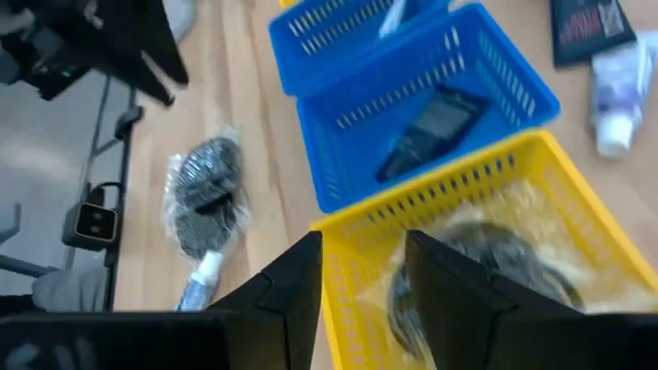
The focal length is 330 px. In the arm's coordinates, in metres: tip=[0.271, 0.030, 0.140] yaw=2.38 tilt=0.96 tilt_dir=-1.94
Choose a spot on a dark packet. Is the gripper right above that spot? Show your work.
Dark packet: at (592, 29)
Spot straight below the gripper: (447, 304)
Offset right in the picture ≈ 0.131 m
Offset up in the picture ≈ 0.175 m
Picture right, in the arm's axes = (cos(yaw), sin(yaw)) = (cos(2.38), sin(2.38)) = (-0.724, 0.690)
Picture up, in the arm's axes = (-sin(yaw), cos(yaw)) = (-0.690, -0.724)
Move = offset right × picture right + offset up × picture up = 0.131 × (-0.724, 0.690) + 0.175 × (-0.690, -0.724) = (-0.216, -0.036) m
Target = tip + move = (0.271, 0.030) + (-0.216, -0.036) = (0.055, -0.006) m
Length of the move = √((-0.216)² + (-0.036)²) = 0.219 m
Lined up (within 0.02 m)? 0.219 ≥ 0.02, so no
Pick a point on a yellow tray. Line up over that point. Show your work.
Yellow tray: at (364, 229)
Spot straight below the gripper: (447, 304)
Offset right in the picture ≈ -0.040 m
Offset up in the picture ≈ 0.046 m
Picture right, in the arm's axes = (cos(yaw), sin(yaw)) = (cos(2.38), sin(2.38)) = (-0.724, 0.690)
Picture up, in the arm's axes = (-sin(yaw), cos(yaw)) = (-0.690, -0.724)
Move = offset right × picture right + offset up × picture up = -0.040 × (-0.724, 0.690) + 0.046 × (-0.690, -0.724) = (-0.003, -0.061) m
Target = tip + move = (0.271, 0.030) + (-0.003, -0.061) = (0.268, -0.031) m
Length of the move = √((-0.003)² + (-0.061)²) = 0.061 m
Lined up to begin with (within 0.02 m)? 0.061 ≥ 0.02, so no
